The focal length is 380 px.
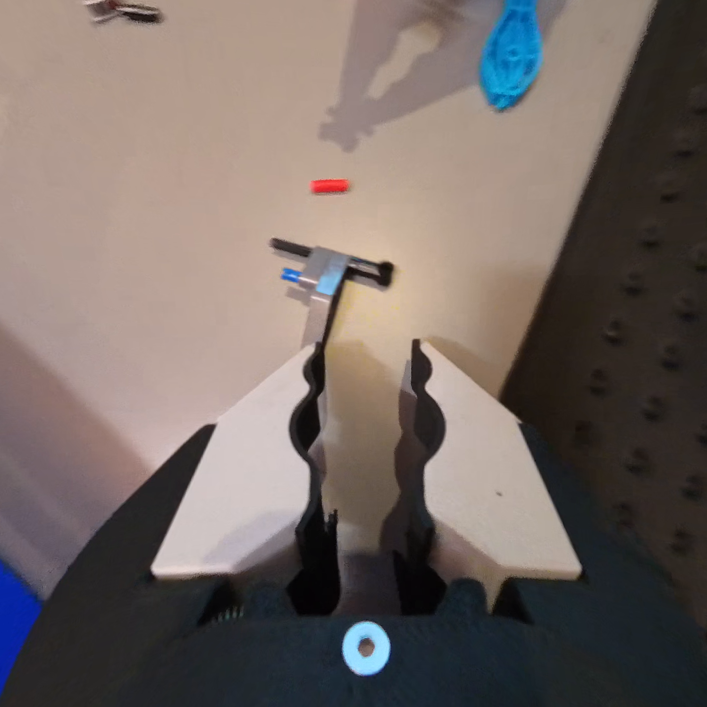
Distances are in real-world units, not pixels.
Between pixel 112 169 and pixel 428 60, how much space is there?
0.155 meters

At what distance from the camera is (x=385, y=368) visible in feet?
0.537

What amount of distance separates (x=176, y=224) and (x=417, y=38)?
0.146m

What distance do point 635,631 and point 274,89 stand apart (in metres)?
0.228

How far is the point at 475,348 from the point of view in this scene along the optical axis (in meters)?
0.165

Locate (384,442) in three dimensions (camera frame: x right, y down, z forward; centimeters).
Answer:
(1.4, 3.8, 15.7)

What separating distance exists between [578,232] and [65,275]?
22.1cm

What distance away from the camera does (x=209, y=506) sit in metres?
0.072

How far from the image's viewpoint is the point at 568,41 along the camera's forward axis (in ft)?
0.640

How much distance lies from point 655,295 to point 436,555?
0.146 meters

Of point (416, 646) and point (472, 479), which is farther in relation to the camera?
point (472, 479)

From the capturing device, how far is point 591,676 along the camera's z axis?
42 mm

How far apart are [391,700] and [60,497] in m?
0.167

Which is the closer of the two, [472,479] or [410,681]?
[410,681]

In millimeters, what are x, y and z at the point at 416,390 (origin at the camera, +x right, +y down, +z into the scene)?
(23, 14, 131)

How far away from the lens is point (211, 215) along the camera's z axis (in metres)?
0.178

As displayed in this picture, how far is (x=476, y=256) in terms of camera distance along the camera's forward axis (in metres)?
0.173

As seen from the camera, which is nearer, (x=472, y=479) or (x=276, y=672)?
(x=276, y=672)

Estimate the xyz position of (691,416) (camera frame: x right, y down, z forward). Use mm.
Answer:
(131, 25, 139)

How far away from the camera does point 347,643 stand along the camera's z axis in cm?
4.7

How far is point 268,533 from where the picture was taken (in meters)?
0.066
